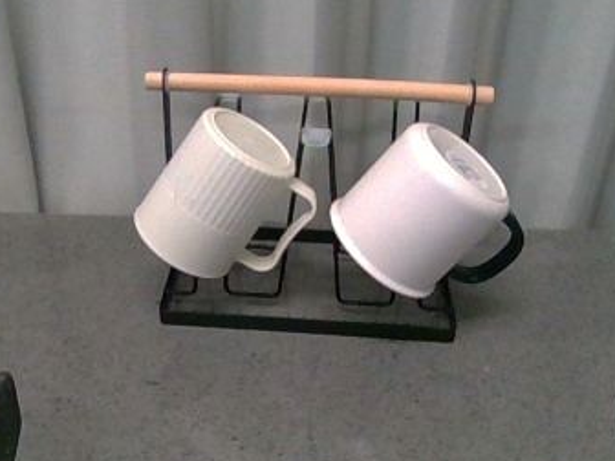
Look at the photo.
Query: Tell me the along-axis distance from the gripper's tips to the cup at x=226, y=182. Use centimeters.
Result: 35.2cm
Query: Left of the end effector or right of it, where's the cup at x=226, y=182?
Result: left
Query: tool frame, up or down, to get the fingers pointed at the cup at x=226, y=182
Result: down
